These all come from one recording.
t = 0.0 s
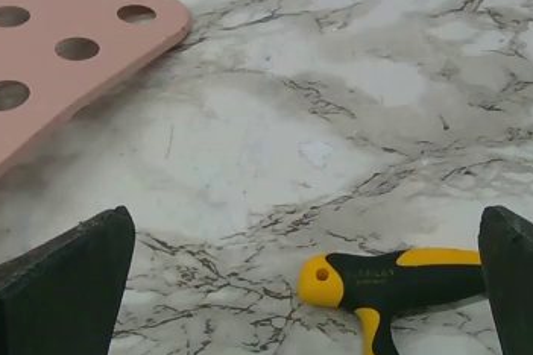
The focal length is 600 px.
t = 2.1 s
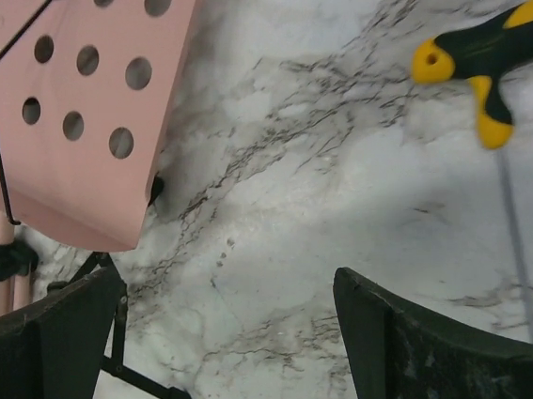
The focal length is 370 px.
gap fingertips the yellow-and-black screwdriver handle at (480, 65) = 5.6 inches.
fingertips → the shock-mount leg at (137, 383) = 6.7 inches.
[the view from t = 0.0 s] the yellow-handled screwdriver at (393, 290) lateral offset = Right by 1.2 inches.
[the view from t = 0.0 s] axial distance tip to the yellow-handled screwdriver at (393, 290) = 0.7 inches.
